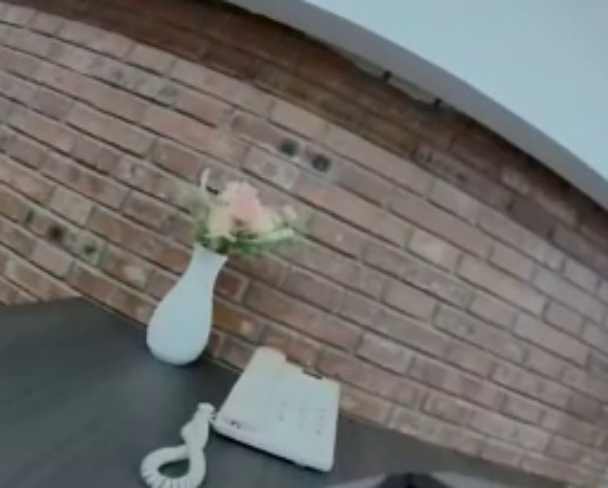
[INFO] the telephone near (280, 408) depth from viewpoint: 486 millimeters
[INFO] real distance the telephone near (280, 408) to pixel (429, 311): 372 millimeters
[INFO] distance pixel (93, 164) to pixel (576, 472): 1370 millimeters
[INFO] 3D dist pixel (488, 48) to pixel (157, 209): 716 millimeters
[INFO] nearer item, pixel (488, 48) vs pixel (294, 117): pixel (488, 48)
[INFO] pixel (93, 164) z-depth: 749 millimeters
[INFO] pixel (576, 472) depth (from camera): 621 millimeters
